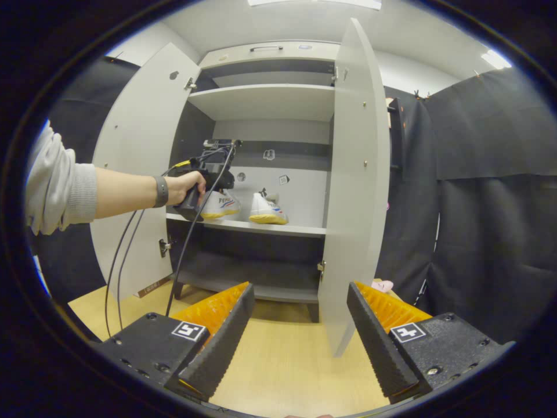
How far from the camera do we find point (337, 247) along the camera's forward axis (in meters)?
0.312

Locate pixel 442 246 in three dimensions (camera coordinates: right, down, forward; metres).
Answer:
(0.964, 0.249, 0.754)

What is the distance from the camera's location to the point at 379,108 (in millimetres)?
165

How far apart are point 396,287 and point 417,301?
27.7 cm

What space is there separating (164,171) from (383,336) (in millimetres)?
607

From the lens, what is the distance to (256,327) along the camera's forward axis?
1.369 ft

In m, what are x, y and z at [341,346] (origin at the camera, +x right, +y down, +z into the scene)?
(0.086, 0.234, 0.192)

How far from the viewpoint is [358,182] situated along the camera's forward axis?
0.232m

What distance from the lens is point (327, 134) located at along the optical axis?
0.663m

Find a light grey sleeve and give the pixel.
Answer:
(58, 188)

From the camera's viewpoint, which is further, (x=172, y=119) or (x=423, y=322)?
(x=172, y=119)

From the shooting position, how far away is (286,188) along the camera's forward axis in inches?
27.82

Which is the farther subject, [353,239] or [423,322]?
[353,239]

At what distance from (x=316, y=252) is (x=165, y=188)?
57.2cm

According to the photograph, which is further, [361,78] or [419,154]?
[419,154]

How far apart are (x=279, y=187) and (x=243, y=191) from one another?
14.9 cm

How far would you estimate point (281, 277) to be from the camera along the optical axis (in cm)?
53.7

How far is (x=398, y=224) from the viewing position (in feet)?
2.894
